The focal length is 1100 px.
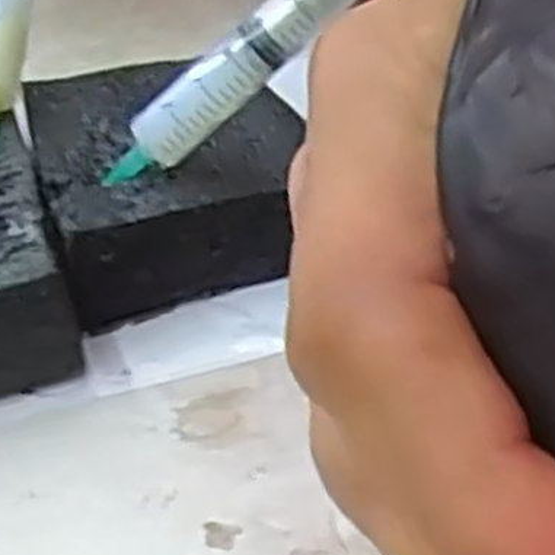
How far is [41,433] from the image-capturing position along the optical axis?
294 mm

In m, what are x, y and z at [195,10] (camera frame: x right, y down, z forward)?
(-0.035, -0.119, 0.503)

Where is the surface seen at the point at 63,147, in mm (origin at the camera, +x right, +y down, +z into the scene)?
(-64, -39, 345)

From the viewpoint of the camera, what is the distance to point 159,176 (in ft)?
1.068

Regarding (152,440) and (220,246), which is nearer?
(152,440)

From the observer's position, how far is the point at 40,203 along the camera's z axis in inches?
12.42

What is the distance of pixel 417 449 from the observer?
0.392ft

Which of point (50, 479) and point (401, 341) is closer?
point (401, 341)

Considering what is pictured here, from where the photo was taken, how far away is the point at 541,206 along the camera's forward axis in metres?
0.116

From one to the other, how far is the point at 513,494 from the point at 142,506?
0.552 ft

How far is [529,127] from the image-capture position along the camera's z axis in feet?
0.390

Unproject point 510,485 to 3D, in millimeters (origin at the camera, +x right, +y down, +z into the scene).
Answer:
(25, 22, 115)

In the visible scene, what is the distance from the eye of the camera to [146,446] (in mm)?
285

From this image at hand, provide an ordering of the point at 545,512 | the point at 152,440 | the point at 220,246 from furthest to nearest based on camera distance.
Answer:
the point at 220,246 > the point at 152,440 > the point at 545,512

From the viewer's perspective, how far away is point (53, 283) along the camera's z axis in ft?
0.945

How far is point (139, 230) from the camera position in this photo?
1.022 ft

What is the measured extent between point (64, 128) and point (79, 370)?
87 millimetres

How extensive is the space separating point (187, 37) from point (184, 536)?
0.274 meters

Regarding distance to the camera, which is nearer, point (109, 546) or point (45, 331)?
point (109, 546)

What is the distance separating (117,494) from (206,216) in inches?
3.30

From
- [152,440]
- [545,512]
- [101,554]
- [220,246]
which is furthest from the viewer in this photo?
[220,246]

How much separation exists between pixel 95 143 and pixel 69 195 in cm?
2.9

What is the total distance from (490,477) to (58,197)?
22.8 cm
